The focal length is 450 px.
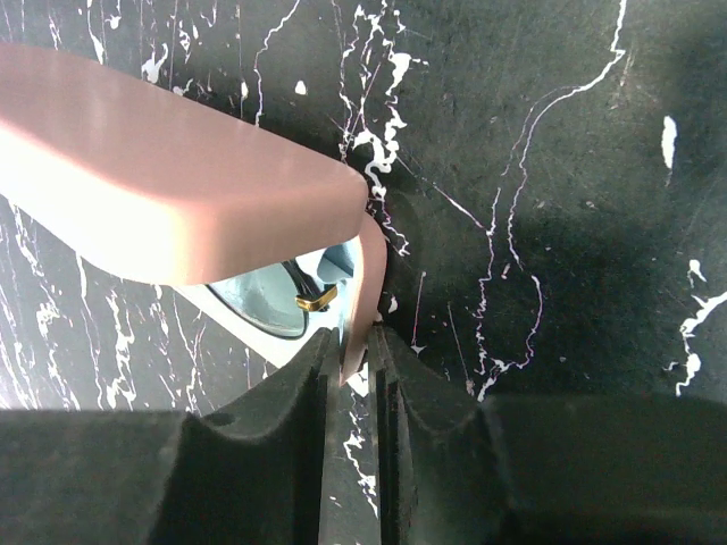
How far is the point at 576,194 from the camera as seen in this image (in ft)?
0.34

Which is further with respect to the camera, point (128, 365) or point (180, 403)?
point (128, 365)

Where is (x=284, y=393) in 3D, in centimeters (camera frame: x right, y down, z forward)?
(-1.6, 2.3, 8.9)

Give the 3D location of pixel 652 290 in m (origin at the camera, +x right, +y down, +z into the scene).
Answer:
(0.066, 0.003, 0.102)

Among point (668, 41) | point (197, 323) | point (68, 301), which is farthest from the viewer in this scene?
point (68, 301)

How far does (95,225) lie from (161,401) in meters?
0.22

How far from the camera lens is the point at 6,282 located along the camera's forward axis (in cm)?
39.9

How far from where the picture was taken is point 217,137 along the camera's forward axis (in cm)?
12.6

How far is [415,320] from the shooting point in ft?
0.47

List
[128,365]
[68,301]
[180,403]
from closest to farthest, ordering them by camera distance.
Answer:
1. [180,403]
2. [128,365]
3. [68,301]

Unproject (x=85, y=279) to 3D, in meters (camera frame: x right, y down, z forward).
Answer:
(-0.183, 0.002, 0.290)

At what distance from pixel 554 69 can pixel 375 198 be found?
60 mm

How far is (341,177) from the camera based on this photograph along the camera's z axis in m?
0.12

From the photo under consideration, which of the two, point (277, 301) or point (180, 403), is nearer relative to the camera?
point (277, 301)

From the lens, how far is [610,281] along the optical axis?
0.349 feet

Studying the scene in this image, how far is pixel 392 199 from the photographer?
5.32 inches

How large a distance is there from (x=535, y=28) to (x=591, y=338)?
0.07 m

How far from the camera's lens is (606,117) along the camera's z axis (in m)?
0.10

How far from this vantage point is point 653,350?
10.5 centimetres

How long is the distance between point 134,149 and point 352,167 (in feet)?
0.20

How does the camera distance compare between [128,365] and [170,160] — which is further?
[128,365]

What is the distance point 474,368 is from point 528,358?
18 millimetres

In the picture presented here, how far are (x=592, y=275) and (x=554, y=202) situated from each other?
0.78 inches
